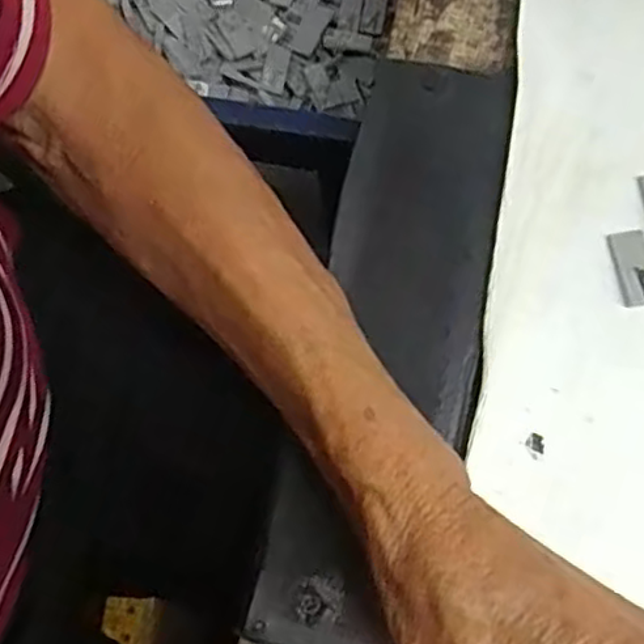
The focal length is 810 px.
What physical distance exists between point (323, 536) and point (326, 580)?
0.01 metres

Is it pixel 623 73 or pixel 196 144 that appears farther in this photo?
pixel 623 73

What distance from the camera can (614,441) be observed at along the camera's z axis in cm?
27.7

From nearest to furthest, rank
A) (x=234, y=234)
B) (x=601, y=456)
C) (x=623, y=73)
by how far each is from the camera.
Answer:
(x=234, y=234), (x=601, y=456), (x=623, y=73)

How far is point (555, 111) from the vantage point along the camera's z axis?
29.9cm

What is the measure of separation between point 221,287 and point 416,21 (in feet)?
0.50

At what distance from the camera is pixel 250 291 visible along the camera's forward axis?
243 millimetres

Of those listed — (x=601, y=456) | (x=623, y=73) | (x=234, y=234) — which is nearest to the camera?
(x=234, y=234)

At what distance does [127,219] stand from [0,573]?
154mm

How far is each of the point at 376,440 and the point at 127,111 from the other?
0.13 meters

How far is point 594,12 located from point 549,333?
5.39 inches

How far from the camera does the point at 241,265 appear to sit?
0.25m

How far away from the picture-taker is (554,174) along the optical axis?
0.960ft

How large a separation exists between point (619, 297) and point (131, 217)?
0.17 meters

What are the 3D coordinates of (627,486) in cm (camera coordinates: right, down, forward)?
(10.6, 5.7, 27.3)

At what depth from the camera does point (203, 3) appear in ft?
1.66

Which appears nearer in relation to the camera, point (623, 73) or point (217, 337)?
point (217, 337)

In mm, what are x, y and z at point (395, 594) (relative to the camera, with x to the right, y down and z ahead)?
(19, 70, 206)

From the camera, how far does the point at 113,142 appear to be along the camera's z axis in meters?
0.26

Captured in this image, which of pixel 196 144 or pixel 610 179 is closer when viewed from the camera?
pixel 196 144

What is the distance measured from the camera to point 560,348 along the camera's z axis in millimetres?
281

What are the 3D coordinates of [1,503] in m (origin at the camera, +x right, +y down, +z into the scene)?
(-0.124, 0.071, 0.321)

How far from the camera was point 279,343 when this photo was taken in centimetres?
23.6
